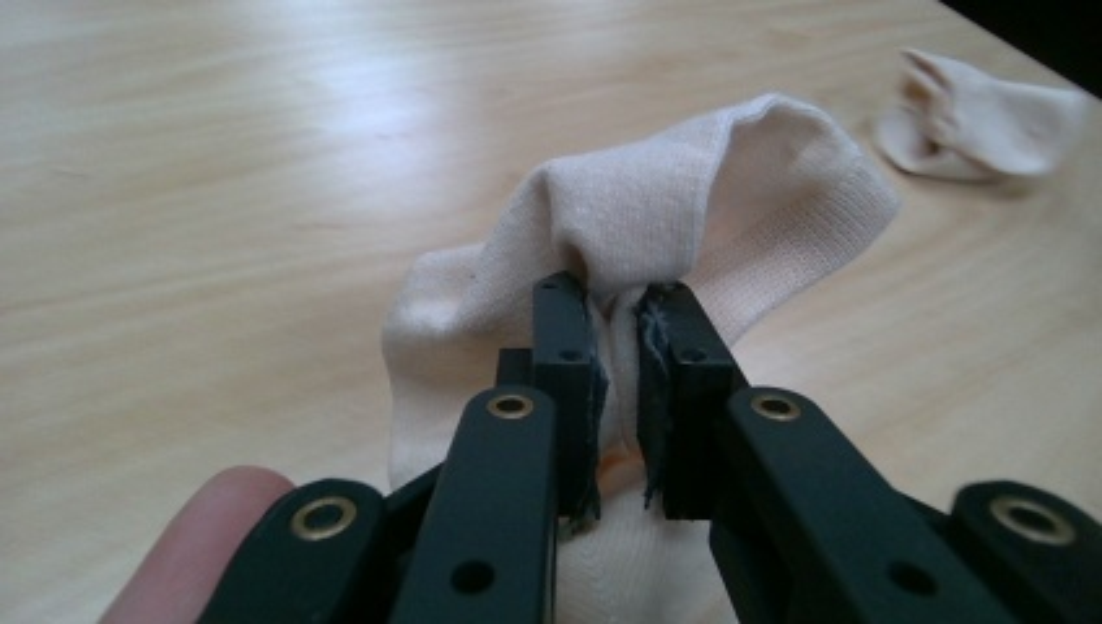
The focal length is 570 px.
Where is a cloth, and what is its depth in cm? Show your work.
Pixel: (973, 126)
Edges: (967, 178), (992, 77)
Size in pixels = √((992 − 967)² + (178 − 77)²) = 104 px
Actual size ≈ 5.5 cm
Distance = focal length × actual size / size in pixels = 570 × 5.5 / 104 = 30.1 cm
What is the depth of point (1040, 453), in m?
0.210
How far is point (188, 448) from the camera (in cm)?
16.7
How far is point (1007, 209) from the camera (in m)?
0.301
